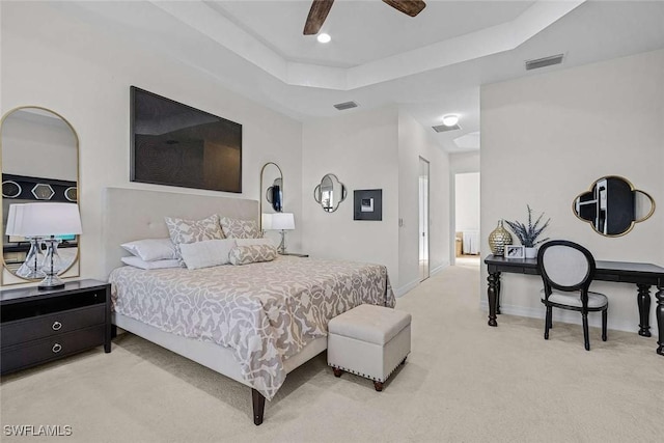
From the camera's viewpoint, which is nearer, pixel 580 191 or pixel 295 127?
pixel 580 191

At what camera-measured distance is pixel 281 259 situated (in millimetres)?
3629

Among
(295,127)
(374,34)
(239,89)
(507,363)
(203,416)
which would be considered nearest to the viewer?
(203,416)

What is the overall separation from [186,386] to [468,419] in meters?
1.82

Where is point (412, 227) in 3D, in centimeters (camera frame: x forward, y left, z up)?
(521, -134, -10)

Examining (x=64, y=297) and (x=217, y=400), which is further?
(x=64, y=297)

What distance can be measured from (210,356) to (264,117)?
369cm

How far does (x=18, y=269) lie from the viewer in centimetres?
249

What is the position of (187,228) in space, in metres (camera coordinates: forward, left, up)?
(3.26, 1.50, -0.08)

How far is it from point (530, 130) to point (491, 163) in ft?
1.80

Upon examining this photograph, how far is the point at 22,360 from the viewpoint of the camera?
7.23 ft

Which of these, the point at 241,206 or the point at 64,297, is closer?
the point at 64,297

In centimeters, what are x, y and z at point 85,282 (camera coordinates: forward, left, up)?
(268, 210, -52)

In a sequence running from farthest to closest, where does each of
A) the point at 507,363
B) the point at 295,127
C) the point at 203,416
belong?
the point at 295,127
the point at 507,363
the point at 203,416

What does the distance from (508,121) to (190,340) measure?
4.12 m

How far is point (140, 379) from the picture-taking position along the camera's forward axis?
2246 millimetres

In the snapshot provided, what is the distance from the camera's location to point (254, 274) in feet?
8.48

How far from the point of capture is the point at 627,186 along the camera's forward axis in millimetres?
3281

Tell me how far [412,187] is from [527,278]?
2.17m

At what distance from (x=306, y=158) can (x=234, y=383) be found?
403cm

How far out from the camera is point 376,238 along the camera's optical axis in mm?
4824

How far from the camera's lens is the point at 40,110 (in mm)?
2594

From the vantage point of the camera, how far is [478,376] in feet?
7.53
